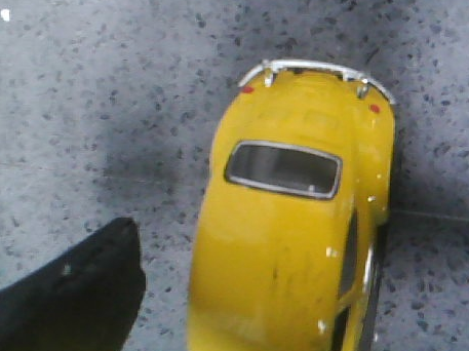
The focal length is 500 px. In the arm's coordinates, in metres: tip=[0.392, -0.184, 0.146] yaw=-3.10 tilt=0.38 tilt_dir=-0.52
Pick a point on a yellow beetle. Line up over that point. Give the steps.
Yellow beetle: pixel (289, 256)
Going straight down, the gripper lands at: (308, 276)
Gap right in the image ≈ 0.000 m
Gap up in the image ≈ 0.011 m
Image right, in the arm's axes = (cos(yaw), sin(yaw)) = (cos(-3.10), sin(-3.10)) = (-0.999, -0.042)
Image up, in the arm's axes = (-sin(yaw), cos(yaw)) = (0.042, -0.999)
Move = gap right · image right + gap up · image up = 0.000 · (-0.999, -0.042) + 0.011 · (0.042, -0.999) = (0.000, -0.011) m
New position = tip + move = (0.392, -0.184) + (0.000, -0.011) = (0.392, -0.195) m
Length of the move = √(0.000² + (-0.011)²) = 0.011 m
Lined up to begin with (within 0.02 m)? 0.011 < 0.02, so yes
